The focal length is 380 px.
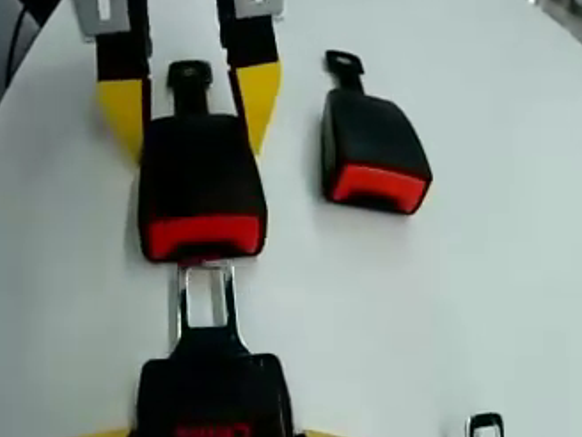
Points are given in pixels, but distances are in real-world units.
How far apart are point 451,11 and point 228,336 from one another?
0.57 m

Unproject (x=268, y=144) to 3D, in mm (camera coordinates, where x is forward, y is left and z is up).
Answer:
(212, 12, 42)

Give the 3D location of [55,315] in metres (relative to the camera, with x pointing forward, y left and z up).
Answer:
(0.132, 0.097, -0.040)

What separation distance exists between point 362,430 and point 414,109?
0.728 ft

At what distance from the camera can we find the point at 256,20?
15.9 cm

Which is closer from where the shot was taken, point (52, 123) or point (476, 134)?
point (52, 123)

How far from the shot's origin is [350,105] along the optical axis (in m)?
0.20

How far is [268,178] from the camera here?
0.20 meters

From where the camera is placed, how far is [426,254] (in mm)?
188

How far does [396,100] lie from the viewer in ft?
0.88

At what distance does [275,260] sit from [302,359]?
0.153ft

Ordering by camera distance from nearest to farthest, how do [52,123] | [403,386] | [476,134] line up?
[403,386] → [52,123] → [476,134]

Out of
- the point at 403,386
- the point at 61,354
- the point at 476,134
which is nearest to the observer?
the point at 61,354

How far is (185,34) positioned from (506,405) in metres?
0.34

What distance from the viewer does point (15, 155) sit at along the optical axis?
0.582 feet

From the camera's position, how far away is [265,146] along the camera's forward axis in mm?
211

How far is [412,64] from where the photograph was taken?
31.5 centimetres

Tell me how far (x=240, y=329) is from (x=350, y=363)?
48mm

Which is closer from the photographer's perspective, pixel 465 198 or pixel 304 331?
pixel 304 331

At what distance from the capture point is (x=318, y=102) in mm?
246

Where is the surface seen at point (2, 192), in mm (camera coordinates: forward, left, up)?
(161, 154, 18)

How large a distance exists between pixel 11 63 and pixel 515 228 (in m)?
0.41

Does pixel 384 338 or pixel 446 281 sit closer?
pixel 384 338
